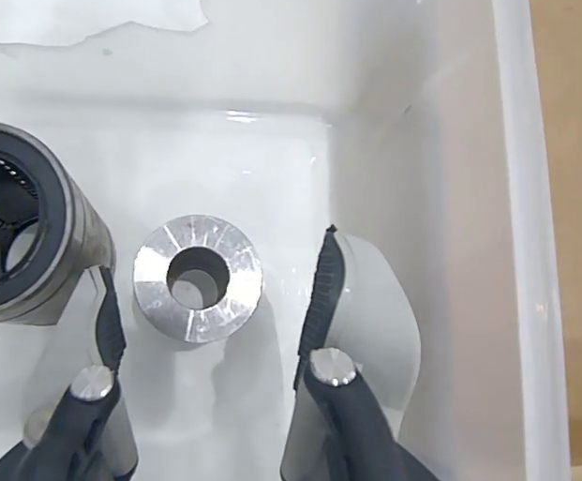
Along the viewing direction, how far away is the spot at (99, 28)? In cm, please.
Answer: 14.4
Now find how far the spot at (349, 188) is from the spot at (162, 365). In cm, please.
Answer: 10.5
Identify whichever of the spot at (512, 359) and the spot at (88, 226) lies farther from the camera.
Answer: spot at (88, 226)
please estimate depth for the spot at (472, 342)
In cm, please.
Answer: 11.2
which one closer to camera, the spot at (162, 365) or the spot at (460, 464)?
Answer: spot at (460, 464)
